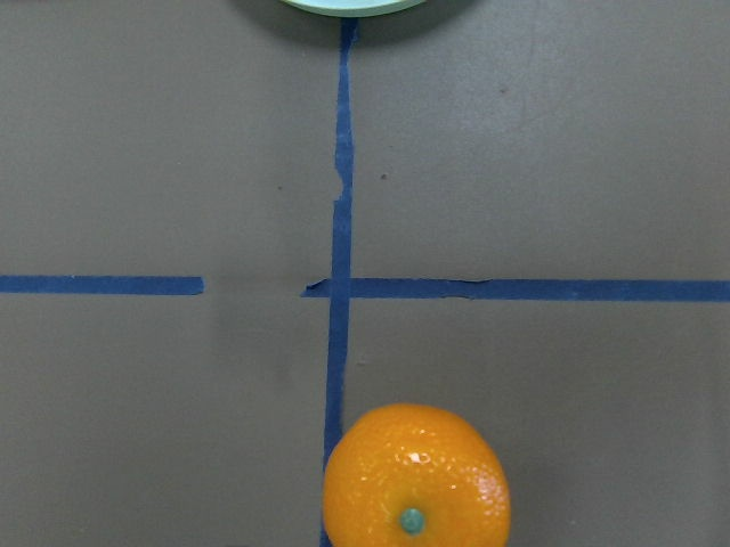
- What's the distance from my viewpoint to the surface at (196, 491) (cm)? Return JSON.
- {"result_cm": 26.3}
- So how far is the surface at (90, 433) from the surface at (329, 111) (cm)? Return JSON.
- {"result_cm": 21.0}
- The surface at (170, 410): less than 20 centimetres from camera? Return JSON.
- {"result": false}
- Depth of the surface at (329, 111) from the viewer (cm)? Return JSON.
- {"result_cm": 28.1}
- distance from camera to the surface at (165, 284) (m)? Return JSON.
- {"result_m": 0.279}
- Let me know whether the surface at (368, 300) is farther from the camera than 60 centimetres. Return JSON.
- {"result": false}
